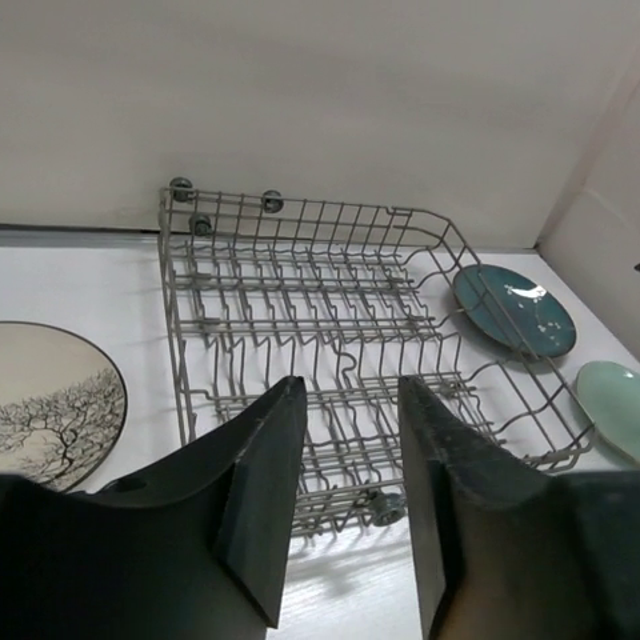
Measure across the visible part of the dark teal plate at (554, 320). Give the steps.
Real size: about 21.5 cm
Edge pixels: (455, 277), (574, 345)
Apparent size = sqrt((574 - 455)^2 + (345 - 277)^2) = 137 px
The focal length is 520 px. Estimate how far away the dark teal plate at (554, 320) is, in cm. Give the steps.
Depth = focal length * real size / apparent size = 520 * 21.5 / 137 = 81.6 cm
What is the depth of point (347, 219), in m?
0.83
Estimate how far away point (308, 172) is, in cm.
75.8
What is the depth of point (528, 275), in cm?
98.8
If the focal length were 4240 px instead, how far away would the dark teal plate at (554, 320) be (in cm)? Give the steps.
Depth = focal length * real size / apparent size = 4240 * 21.5 / 137 = 665.4 cm
